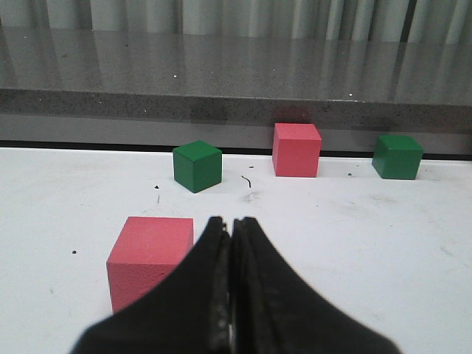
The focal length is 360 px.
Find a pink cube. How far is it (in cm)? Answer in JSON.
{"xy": [297, 141], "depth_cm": 49.4}
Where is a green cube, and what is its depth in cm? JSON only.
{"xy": [197, 160], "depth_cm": 45.5}
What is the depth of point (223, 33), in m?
1.111
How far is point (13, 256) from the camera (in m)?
0.359
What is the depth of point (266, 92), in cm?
57.0
